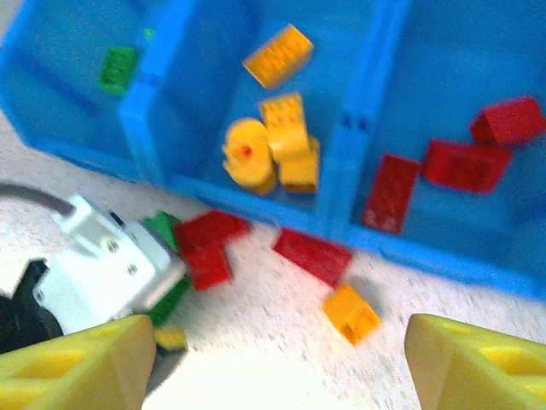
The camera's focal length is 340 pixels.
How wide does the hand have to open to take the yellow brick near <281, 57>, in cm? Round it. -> 4
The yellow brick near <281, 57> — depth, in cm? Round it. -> 33
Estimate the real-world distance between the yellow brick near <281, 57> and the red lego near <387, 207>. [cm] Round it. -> 18
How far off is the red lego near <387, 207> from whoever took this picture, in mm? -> 273
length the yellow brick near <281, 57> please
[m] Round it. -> 0.06
